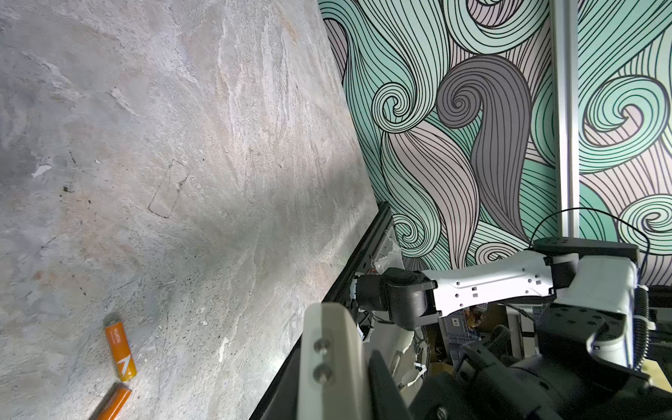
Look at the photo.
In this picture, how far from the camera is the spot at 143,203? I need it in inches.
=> 8.8 inches.
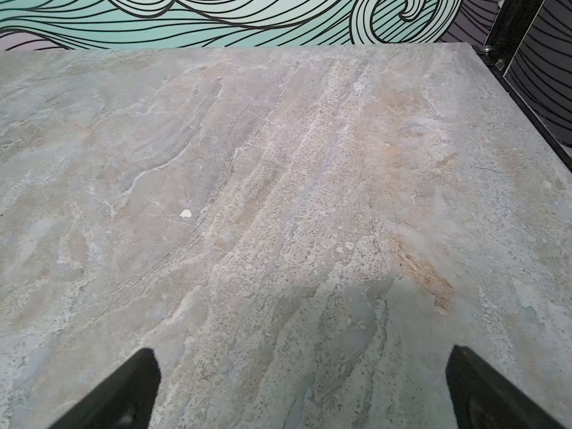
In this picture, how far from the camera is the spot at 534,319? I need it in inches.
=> 6.7 inches.
